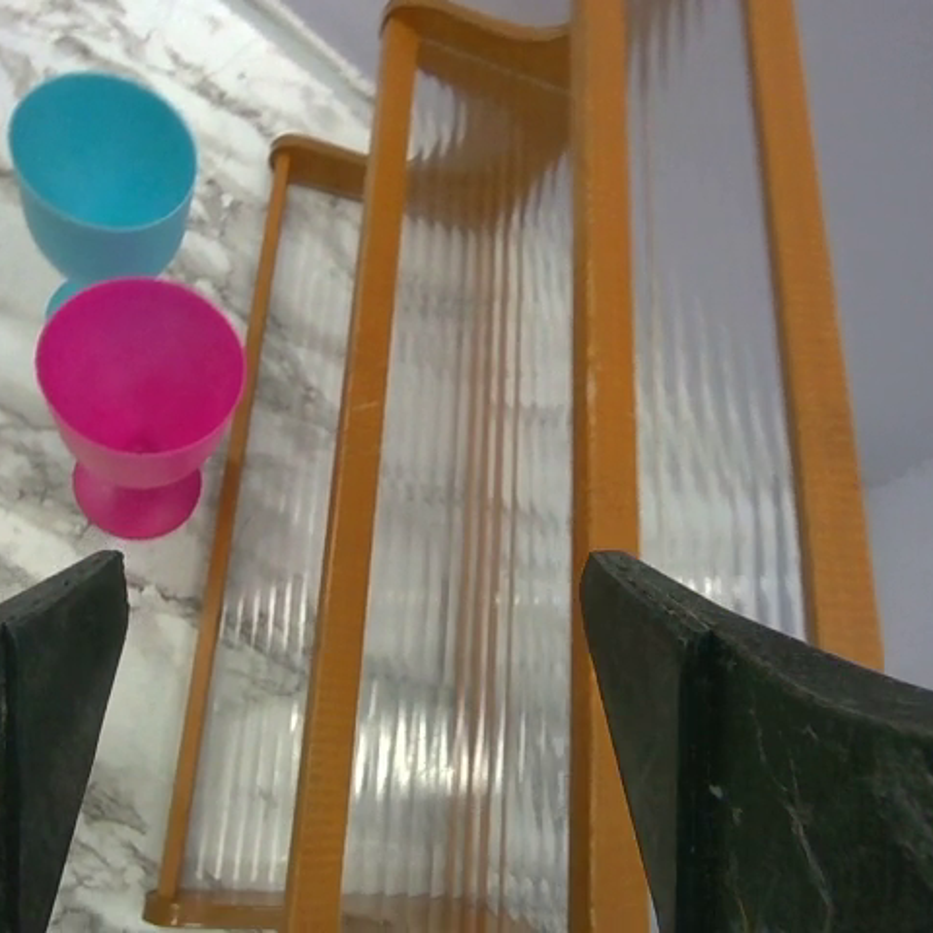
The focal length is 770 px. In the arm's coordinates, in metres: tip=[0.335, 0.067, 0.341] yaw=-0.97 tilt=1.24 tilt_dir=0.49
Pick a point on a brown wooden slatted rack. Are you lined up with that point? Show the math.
Brown wooden slatted rack: at (432, 37)
Spot straight below the gripper: (197, 682)
Gap right in the image ~ 0.093 m
Gap up in the image ~ 0.351 m
Image right, in the arm's axes = (cos(yaw), sin(yaw)) = (cos(-0.97), sin(-0.97)) = (0.565, -0.825)
Image up, in the arm's axes = (-sin(yaw), cos(yaw)) = (0.825, 0.565)
Move = gap right * image right + gap up * image up = 0.093 * (0.565, -0.825) + 0.351 * (0.825, 0.565) = (0.342, 0.122) m
New position = tip + move = (0.335, 0.067) + (0.342, 0.122) = (0.677, 0.189) m
Distance to move = sqrt(0.342**2 + 0.122**2) = 0.363 m
Lined up (within 0.02 m)? 0.363 >= 0.02, so no
